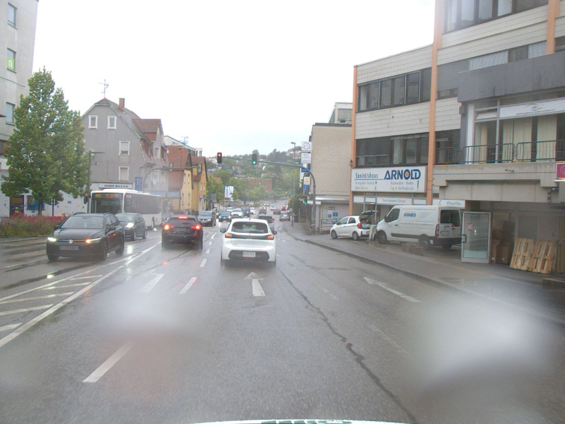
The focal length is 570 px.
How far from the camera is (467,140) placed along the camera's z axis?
2518 centimetres

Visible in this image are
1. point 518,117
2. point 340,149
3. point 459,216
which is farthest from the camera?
point 340,149

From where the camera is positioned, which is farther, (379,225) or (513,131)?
(379,225)

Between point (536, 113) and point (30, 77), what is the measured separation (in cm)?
4384

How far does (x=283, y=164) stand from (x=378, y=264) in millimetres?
33709

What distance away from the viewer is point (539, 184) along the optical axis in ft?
67.0

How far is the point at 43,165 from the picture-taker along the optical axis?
4435cm

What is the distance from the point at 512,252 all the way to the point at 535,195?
16.4 ft

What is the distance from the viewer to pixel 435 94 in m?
34.0

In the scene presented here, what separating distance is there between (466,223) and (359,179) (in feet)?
49.9

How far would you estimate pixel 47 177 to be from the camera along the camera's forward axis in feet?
145

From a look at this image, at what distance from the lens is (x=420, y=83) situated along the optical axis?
35167 millimetres

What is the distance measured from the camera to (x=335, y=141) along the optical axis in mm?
60790

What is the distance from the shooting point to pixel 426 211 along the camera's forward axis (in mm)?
30663

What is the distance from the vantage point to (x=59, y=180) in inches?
1808

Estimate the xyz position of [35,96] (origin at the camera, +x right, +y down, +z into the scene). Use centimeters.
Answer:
(-2023, -902, 4653)

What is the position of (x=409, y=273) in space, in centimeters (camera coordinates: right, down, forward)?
(386, 178, 1738)

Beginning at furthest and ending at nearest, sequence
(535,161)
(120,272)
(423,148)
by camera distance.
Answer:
(423,148)
(535,161)
(120,272)

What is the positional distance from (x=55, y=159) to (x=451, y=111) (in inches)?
1223

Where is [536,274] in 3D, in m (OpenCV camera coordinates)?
(9.79, 2.28, 22.05)

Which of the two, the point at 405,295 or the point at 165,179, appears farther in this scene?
the point at 165,179

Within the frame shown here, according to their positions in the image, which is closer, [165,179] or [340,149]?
[340,149]

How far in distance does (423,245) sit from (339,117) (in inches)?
1488
